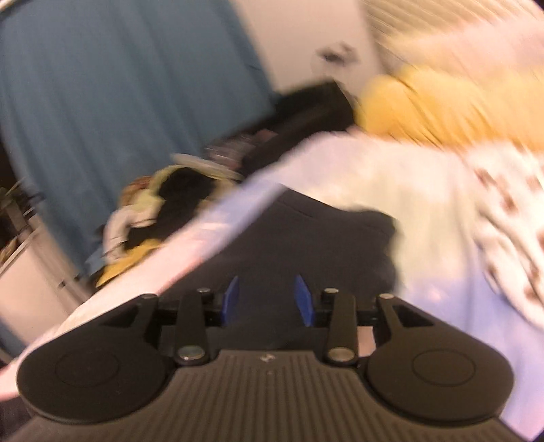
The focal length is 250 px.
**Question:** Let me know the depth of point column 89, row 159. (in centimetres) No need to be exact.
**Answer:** Approximately 116 centimetres.

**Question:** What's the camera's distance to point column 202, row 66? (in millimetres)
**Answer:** Approximately 1365 millimetres.

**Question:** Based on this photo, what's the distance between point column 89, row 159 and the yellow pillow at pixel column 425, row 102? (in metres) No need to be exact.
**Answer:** Approximately 1.56 metres.

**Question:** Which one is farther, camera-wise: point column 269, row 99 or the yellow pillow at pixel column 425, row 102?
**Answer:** Point column 269, row 99.

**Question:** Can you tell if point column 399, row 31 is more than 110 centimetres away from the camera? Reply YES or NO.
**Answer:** NO.

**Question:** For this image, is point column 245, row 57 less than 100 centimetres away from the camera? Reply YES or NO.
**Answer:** NO.

